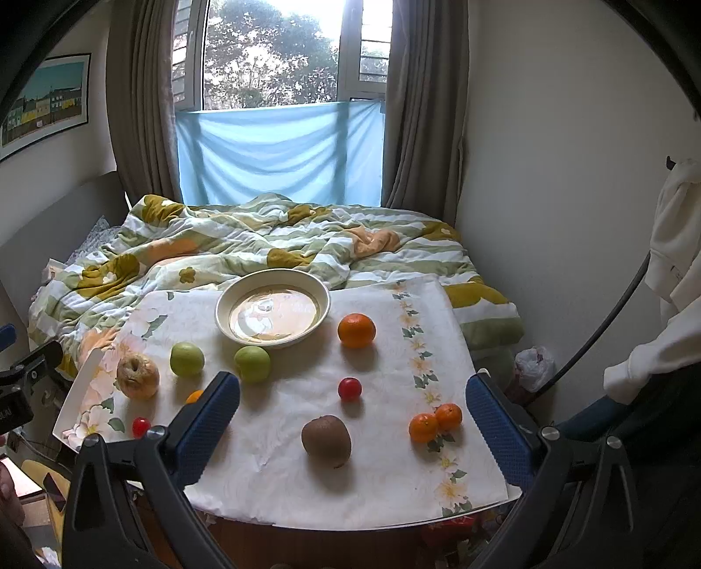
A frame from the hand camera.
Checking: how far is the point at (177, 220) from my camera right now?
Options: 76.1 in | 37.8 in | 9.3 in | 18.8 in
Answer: 37.8 in
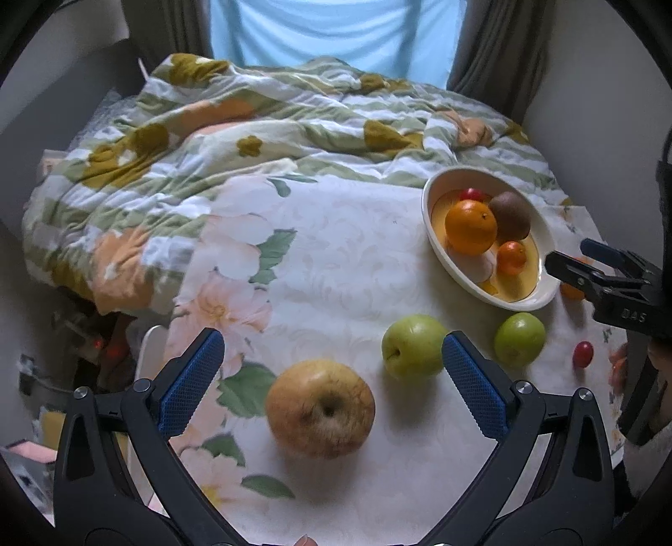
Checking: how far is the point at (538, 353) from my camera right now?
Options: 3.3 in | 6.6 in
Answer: 6.6 in
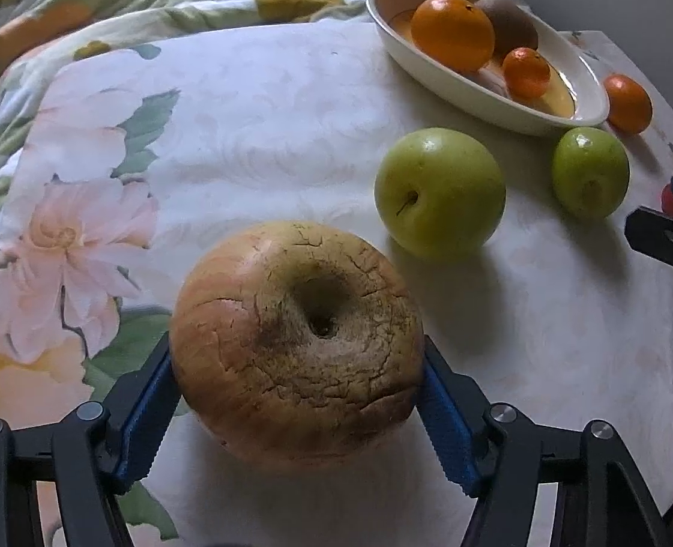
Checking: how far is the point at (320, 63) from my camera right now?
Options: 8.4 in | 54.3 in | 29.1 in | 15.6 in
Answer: 8.4 in
